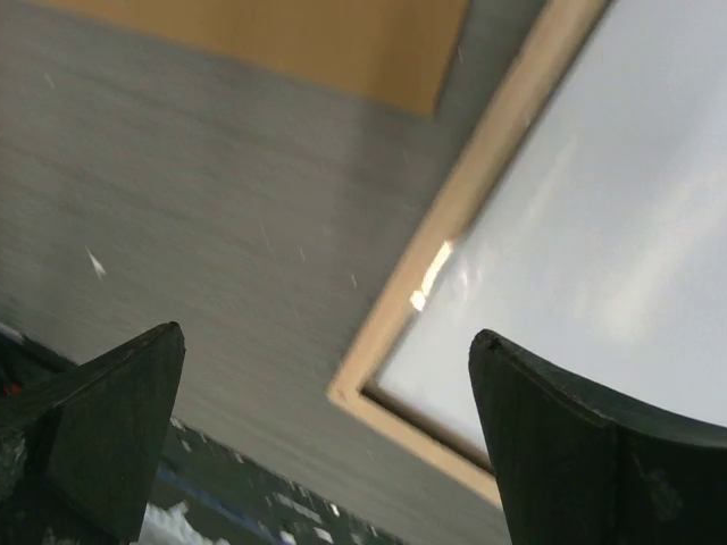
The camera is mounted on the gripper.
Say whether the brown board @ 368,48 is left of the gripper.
No
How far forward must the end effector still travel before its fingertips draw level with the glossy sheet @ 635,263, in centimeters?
The glossy sheet @ 635,263 is 7.3 centimeters ahead.
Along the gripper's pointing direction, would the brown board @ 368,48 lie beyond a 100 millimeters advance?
Yes
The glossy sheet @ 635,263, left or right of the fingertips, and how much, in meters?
0.148 meters to the right, approximately.
